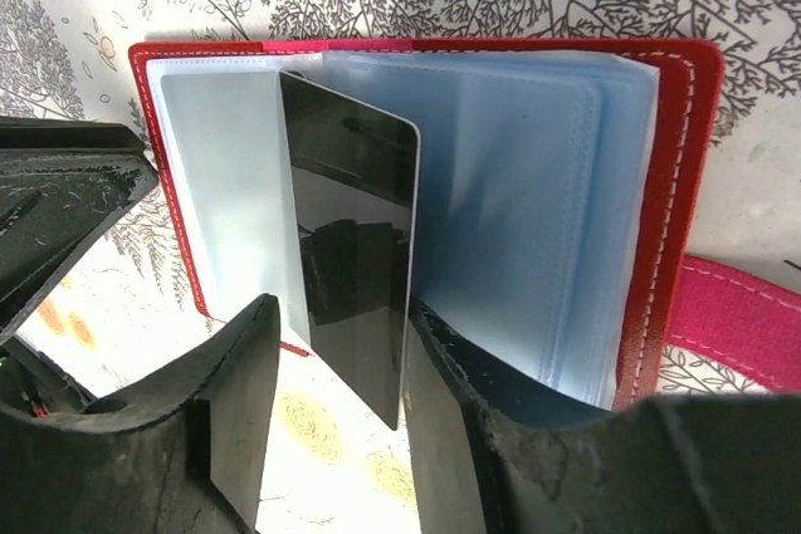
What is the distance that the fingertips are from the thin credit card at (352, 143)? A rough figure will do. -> 5 cm
